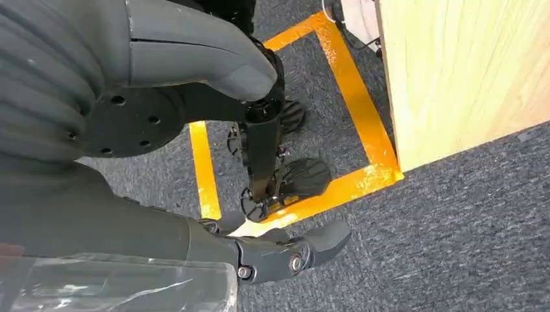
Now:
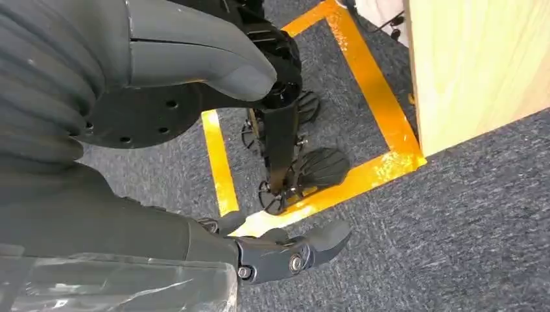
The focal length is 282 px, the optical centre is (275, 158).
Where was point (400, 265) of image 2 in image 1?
[374, 276]
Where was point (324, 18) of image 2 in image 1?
[314, 31]
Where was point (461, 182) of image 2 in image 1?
[435, 199]
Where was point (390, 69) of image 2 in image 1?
[374, 85]
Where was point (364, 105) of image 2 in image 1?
[347, 118]
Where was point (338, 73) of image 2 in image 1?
[325, 86]
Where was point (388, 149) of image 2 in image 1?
[368, 162]
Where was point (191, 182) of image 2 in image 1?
[174, 185]
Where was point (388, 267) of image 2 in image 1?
[363, 278]
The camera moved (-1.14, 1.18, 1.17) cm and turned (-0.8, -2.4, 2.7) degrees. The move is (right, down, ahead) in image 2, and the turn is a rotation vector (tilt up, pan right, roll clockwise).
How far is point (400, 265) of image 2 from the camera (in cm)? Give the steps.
Match in image 1: (374, 276)
Lens distortion: small
With the camera's turn undone = (374, 276) rotated by (0.8, 2.4, -2.7) degrees = (392, 268)
Shift in x = 392 - 400 = -8 px, too small to triangulate
Estimated depth ≈ 57.0 cm
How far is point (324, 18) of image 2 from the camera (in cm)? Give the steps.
Match in image 1: (314, 31)
Lens distortion: small
With the camera's turn undone = (314, 31) rotated by (0.8, 2.4, -2.7) degrees = (320, 23)
Shift in y = 23 - 18 = 5 px, too small to triangulate
Estimated depth ≈ 84.9 cm
